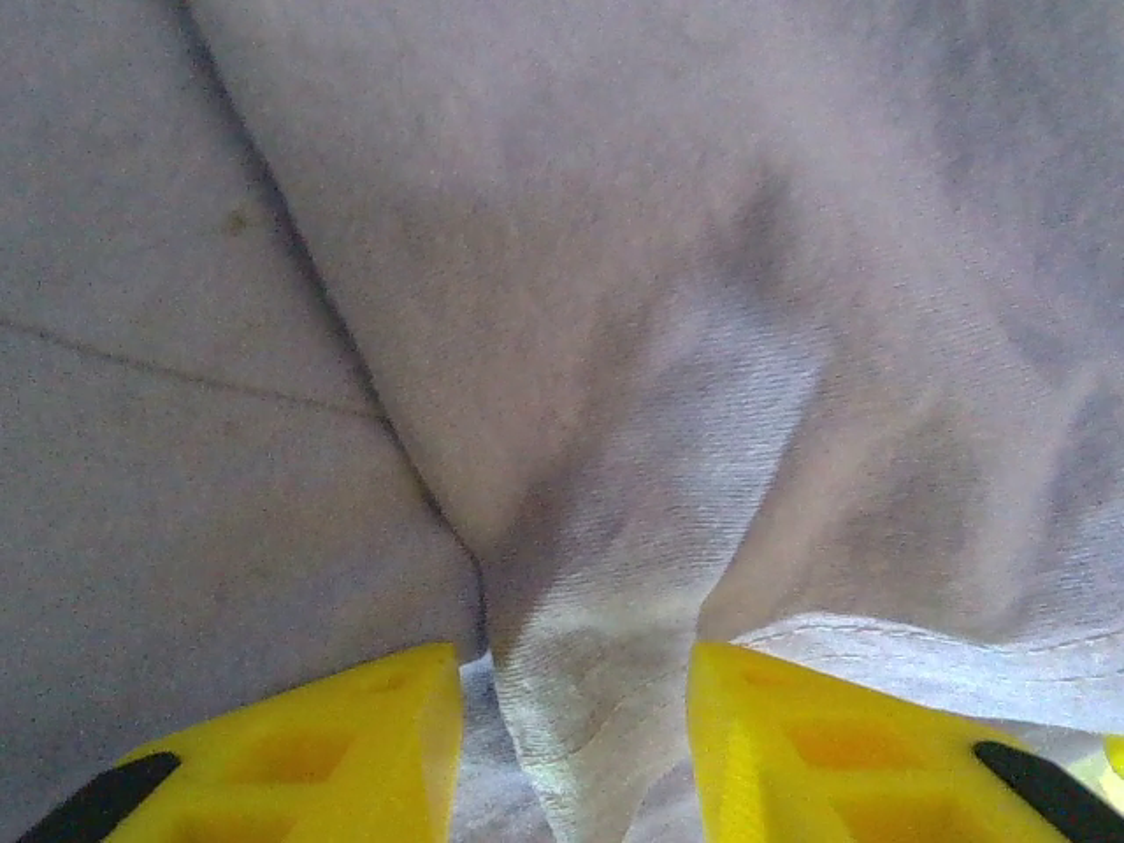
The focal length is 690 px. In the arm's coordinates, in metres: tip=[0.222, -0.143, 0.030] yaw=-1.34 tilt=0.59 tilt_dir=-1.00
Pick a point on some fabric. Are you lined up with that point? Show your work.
Fabric: at (727, 299)
Where the gripper would land: (563, 666)
Error right in the picture ≈ 0.026 m
Error up in the picture ≈ 0.049 m
Picture right, in the arm's axes = (cos(yaw), sin(yaw)) = (cos(-1.34), sin(-1.34)) = (0.229, -0.973)
Picture up, in the arm's axes = (-sin(yaw), cos(yaw)) = (0.973, 0.229)
Move = error right × picture right + error up × picture up = 0.026 × (0.229, -0.973) + 0.049 × (0.973, 0.229) = (0.054, -0.014) m
New position = tip + move = (0.222, -0.143) + (0.054, -0.014) = (0.276, -0.157) m
Distance to move = √(0.054² + (-0.014)²) = 0.056 m
Lined up (within 0.02 m)? 0.056 ≥ 0.02, so no
